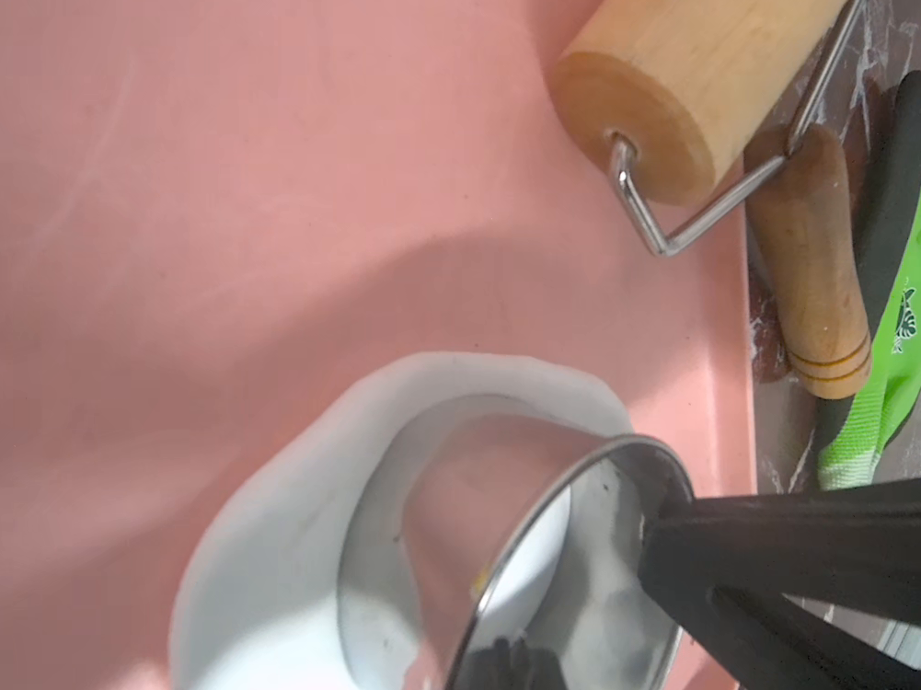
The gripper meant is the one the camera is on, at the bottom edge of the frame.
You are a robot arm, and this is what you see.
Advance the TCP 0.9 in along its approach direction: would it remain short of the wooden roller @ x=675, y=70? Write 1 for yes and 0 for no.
1

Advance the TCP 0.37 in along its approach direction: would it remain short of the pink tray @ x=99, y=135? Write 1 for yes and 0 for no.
1

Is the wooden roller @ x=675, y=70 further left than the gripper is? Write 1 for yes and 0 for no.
0

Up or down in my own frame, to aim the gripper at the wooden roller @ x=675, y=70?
Up

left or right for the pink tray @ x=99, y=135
Left

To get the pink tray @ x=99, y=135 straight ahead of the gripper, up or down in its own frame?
Up

